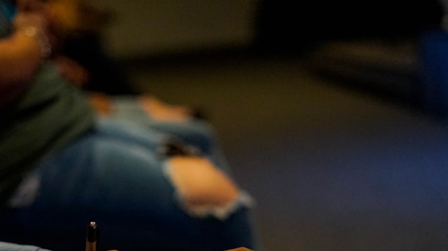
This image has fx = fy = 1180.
Euclidean distance the ripped blue jeans at column 123, row 195 to point column 56, row 185 (feet): 0.3
the ripped blue jeans at column 123, row 195 observed depth (feet): 5.2
point column 122, row 161 depth (feet): 5.4
point column 56, row 185 camera distance (feet): 5.1
camera range to point column 50, row 161 (feet): 5.2
distance from camera to point column 24, row 127 (feet): 5.2
